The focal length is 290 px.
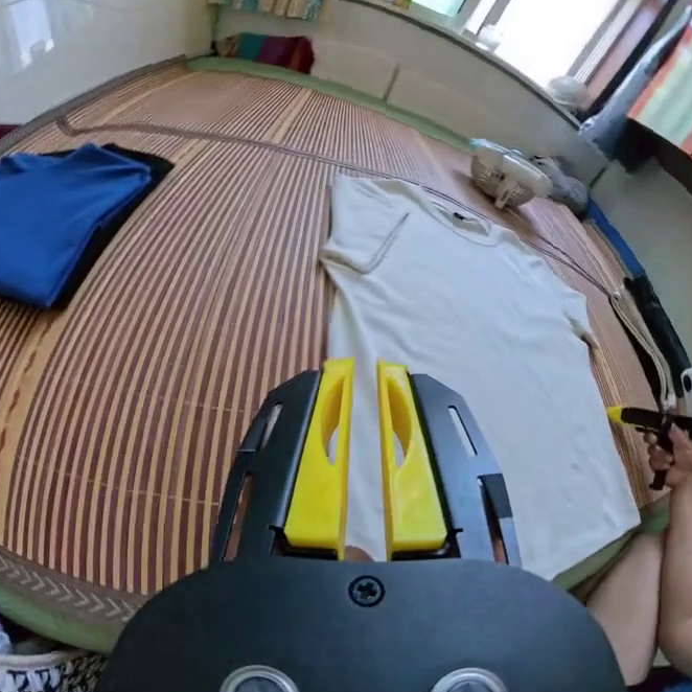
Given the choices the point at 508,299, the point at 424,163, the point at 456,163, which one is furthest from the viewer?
the point at 456,163

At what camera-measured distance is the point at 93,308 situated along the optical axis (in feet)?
1.110

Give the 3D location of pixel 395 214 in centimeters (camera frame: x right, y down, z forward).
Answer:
(11.5, -31.0, 65.3)

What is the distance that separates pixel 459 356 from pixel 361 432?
0.783 feet

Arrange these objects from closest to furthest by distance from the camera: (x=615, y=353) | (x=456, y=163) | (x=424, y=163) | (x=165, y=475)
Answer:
(x=165, y=475) → (x=615, y=353) → (x=424, y=163) → (x=456, y=163)

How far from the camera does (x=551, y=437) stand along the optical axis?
492 millimetres

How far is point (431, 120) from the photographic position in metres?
1.782

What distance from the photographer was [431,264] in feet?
1.976

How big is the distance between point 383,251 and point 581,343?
0.660 meters

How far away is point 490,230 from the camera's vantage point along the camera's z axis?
2.701 ft

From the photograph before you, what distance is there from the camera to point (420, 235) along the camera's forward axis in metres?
0.652

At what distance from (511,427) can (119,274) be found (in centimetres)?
71.3

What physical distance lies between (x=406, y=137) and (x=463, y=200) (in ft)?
1.922

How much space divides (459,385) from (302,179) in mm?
608

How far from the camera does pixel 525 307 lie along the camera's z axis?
0.672 meters

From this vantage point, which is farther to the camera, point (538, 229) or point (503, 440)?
point (538, 229)

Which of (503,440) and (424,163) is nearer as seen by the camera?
(503,440)

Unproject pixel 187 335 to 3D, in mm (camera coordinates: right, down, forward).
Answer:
(-215, -18, 369)

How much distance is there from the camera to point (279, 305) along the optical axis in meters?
0.442

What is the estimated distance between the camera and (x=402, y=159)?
0.984m

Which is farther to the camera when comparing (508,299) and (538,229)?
(538,229)

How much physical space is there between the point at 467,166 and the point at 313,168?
3.630ft

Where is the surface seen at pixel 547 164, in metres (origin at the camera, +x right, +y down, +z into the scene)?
(1.577, -1.479, 1.766)
